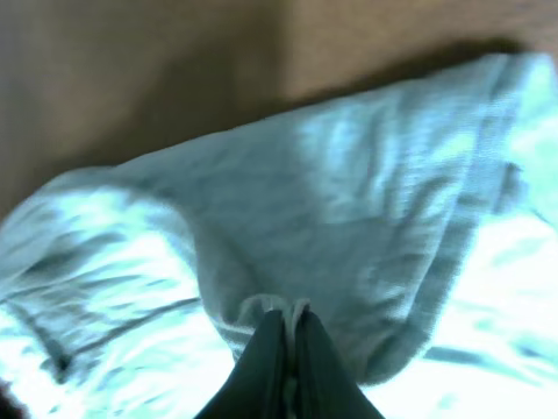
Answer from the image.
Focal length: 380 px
Prompt: Check whether the distance from the camera to the point at (349,115) is below 40 cm.
1: Yes 2: No
Response: 1

Prompt: Which one's nearer, the point at (388,276) or the point at (23,400)?
1: the point at (23,400) 2: the point at (388,276)
Response: 2

Prompt: Give me the range from the camera to the point at (398,119).
1: 15 cm 2: 11 cm
Response: 1

Prompt: distance camera the point at (215,129)
1: 20 cm 2: 42 cm
Response: 1

